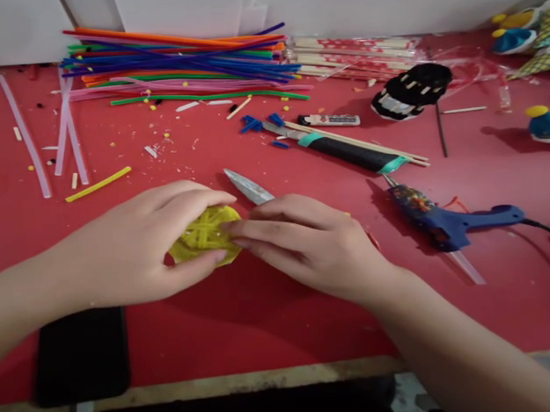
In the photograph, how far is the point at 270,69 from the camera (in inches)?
15.23

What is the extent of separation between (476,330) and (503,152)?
32.7 cm

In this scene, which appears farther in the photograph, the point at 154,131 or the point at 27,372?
the point at 154,131

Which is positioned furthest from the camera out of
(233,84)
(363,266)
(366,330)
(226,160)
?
(233,84)

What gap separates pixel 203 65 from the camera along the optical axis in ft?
1.182

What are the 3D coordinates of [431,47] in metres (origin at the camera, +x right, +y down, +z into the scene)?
(0.255, -0.362, 0.524)

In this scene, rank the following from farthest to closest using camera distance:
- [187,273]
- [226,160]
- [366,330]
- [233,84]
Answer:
[233,84] > [226,160] > [366,330] > [187,273]

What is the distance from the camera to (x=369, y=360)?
0.308 m

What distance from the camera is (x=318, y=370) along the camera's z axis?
0.955ft

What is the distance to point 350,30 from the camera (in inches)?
18.35

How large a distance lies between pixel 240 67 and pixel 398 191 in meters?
0.302

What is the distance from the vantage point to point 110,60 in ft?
1.067

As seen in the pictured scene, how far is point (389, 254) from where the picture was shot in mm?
352

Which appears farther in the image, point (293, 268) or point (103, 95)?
point (103, 95)

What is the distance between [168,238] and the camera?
0.166 meters

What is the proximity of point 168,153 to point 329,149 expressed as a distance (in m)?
0.212

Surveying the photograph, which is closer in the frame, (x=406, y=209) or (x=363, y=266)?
(x=363, y=266)

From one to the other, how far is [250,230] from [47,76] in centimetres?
45.0

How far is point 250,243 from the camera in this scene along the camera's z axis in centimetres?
21.7

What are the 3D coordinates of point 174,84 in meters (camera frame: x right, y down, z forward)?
(-0.148, -0.237, 0.363)

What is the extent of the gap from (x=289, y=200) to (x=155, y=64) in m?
0.340

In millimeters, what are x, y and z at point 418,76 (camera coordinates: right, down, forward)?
(165, -210, 372)

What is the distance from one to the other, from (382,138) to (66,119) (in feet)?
1.436
